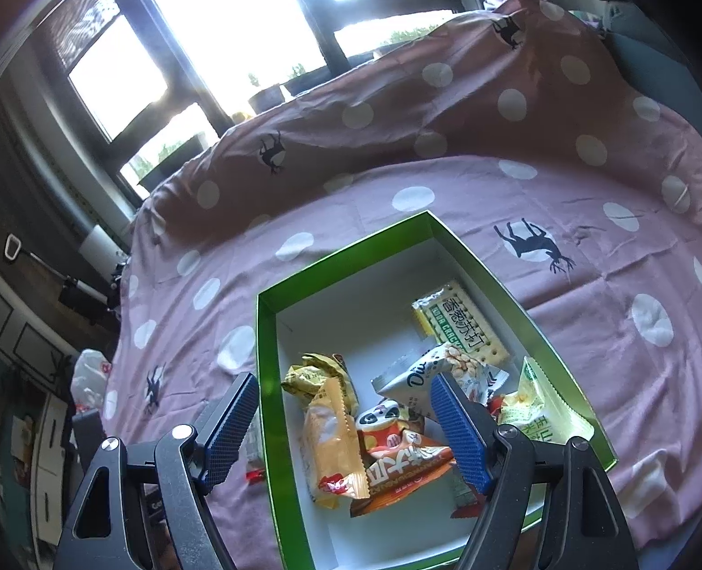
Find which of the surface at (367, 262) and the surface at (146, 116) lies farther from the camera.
the surface at (146, 116)
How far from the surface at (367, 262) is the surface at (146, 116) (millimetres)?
1366 millimetres
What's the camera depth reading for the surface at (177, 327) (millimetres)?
437 millimetres
